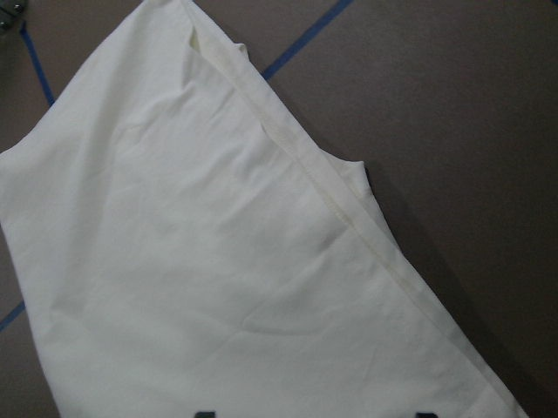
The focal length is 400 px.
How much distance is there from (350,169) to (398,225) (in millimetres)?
53

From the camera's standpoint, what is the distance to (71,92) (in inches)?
18.27

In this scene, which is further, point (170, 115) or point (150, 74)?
point (150, 74)

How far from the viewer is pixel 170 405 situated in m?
0.306

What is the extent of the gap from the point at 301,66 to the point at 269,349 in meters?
0.225

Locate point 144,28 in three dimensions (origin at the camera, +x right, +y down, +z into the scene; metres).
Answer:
(-0.147, -0.195, 0.436)

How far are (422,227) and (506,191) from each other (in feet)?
0.179

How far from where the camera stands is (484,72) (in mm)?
269

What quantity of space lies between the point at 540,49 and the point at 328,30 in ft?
0.505

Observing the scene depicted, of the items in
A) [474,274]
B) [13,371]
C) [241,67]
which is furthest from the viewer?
[13,371]

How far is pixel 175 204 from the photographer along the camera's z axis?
35.7cm

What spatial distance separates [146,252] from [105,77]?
0.710 ft

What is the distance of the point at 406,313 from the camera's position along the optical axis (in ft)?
0.830

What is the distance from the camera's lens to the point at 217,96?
0.362m

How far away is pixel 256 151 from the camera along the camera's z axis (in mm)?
330

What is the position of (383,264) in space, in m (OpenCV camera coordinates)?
(0.068, 0.037, 0.266)

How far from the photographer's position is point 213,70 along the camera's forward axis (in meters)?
0.371

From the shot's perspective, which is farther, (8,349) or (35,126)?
(35,126)

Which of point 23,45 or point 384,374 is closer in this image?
point 384,374

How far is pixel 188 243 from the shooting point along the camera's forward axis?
0.342m

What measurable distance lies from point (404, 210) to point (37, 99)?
1.535 feet

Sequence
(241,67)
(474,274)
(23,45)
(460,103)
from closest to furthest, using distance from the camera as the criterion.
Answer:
(474,274), (460,103), (241,67), (23,45)

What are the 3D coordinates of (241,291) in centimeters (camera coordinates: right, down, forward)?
(-2.9, 6.5, 31.1)
